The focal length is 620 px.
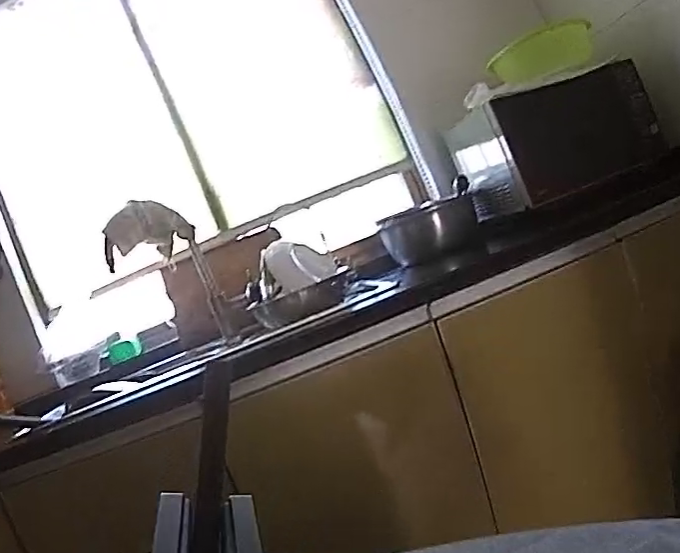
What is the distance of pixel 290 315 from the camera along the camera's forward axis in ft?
4.170

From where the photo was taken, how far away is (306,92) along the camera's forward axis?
66.67 inches

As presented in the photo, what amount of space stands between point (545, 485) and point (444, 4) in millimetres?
1322

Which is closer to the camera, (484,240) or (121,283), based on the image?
(484,240)

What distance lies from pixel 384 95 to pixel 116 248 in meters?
0.873

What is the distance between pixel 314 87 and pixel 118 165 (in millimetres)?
594

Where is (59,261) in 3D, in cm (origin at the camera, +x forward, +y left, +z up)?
(158.5, 77.4, 5.3)

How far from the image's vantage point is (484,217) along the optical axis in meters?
1.525

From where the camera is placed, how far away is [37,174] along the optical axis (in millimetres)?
1581

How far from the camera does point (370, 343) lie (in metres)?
1.046

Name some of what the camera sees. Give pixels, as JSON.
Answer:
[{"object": "long dark chopstick", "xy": [213, 435]}, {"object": "window", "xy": [168, 85]}]

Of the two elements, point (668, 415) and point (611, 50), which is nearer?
point (668, 415)

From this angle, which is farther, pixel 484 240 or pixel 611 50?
pixel 611 50

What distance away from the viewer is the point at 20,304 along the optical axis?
1499mm

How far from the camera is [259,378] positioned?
1.020m

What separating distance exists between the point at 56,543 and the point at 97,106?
3.924 ft

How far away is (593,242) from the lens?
3.639 feet

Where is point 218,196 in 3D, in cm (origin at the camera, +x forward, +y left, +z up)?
(165.4, 32.8, 22.1)
